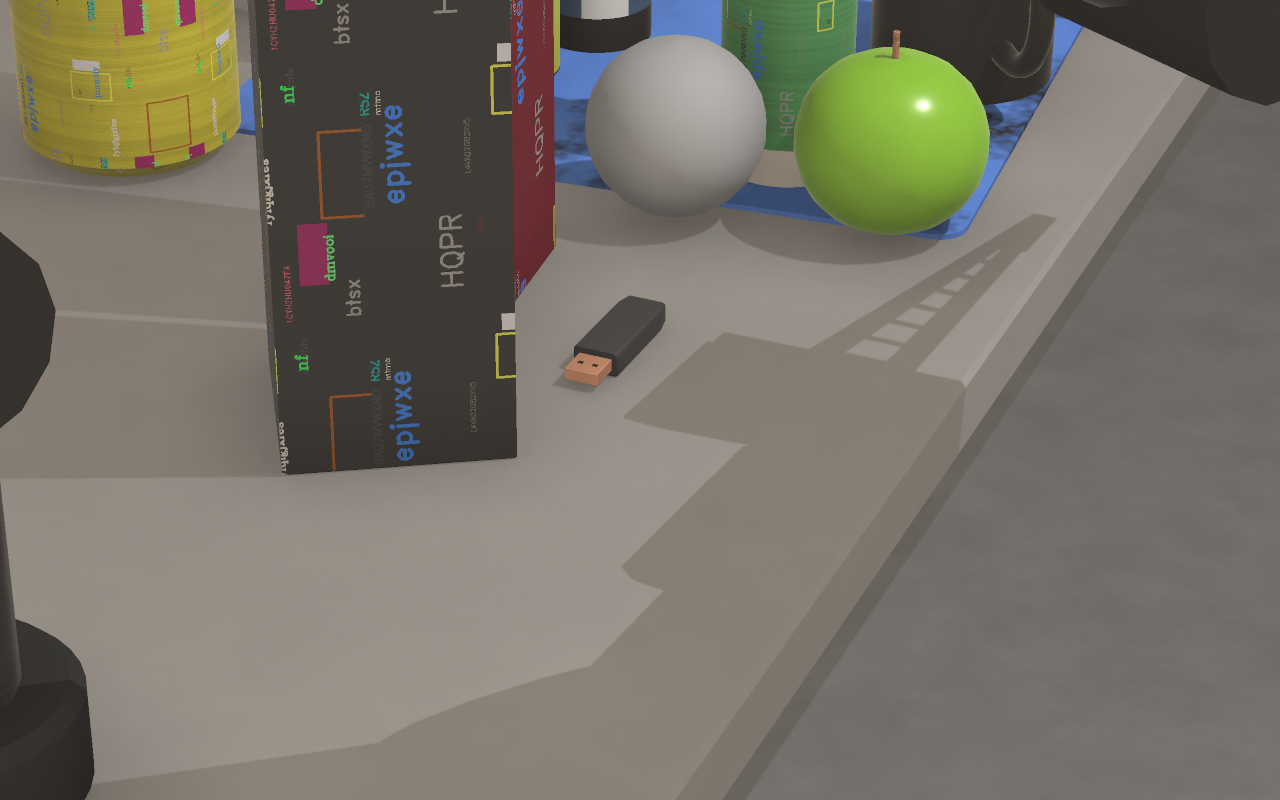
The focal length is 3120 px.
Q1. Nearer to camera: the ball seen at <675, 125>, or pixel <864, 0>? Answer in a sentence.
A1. The ball seen at <675, 125> and pixel <864, 0> differ in depth, and the closer of them is the ball seen at <675, 125>.

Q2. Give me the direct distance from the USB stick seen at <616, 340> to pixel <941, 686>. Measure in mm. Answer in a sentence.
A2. Measured in 3D, the distance from the USB stick seen at <616, 340> to pixel <941, 686> is 1181 mm.

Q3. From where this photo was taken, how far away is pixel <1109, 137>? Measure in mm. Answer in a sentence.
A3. From the lens, pixel <1109, 137> is about 1227 mm away.

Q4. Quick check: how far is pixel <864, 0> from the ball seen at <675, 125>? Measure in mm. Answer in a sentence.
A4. The straight-line distance between pixel <864, 0> and the ball seen at <675, 125> is 256 mm.

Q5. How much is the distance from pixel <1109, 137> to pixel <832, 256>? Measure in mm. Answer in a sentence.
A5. Pixel <1109, 137> and pixel <832, 256> are 156 mm apart.

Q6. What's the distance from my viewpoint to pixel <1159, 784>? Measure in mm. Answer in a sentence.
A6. The scene depth at pixel <1159, 784> is 2097 mm.

